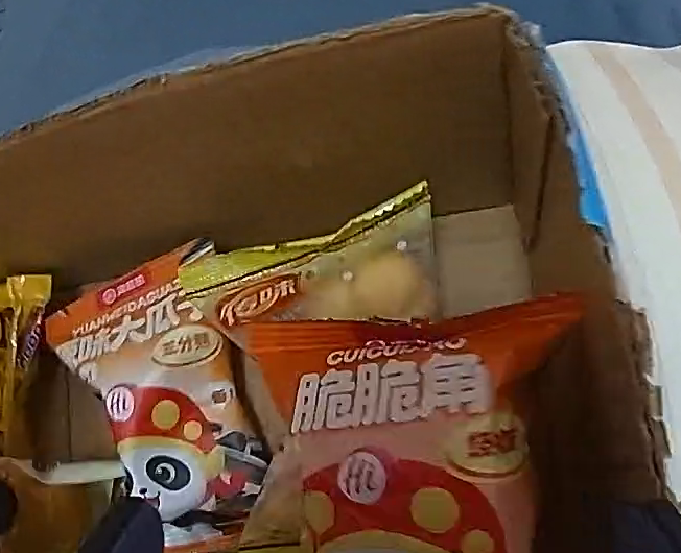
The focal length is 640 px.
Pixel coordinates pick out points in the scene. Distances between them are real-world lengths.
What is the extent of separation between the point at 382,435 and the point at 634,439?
5.2cm

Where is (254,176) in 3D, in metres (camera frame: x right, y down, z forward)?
(-0.027, -0.031, 0.200)

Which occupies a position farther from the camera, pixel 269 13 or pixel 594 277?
pixel 269 13

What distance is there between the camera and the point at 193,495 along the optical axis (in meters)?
0.21

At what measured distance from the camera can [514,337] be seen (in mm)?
136

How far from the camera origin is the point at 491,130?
18.2cm

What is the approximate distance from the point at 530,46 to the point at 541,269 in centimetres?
7.6

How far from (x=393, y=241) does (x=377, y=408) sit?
72 mm

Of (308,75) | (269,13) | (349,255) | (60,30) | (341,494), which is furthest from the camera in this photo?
(60,30)

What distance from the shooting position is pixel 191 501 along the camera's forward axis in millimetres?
206

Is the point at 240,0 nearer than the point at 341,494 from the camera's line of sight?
No

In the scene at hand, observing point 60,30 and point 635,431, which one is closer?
point 635,431

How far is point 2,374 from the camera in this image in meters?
0.23

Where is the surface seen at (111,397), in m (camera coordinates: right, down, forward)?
(-0.081, 0.041, 0.213)

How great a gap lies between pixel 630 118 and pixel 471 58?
12.6 cm

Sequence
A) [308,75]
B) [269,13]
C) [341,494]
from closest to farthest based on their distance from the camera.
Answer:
[341,494], [308,75], [269,13]

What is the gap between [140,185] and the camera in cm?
19.9

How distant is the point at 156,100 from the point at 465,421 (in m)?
0.11

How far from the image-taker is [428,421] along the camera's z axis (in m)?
0.13

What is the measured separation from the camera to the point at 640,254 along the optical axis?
0.705ft

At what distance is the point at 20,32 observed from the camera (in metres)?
0.97

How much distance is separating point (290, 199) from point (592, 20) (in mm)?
495

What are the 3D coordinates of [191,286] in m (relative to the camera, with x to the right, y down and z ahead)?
(-0.050, 0.003, 0.215)
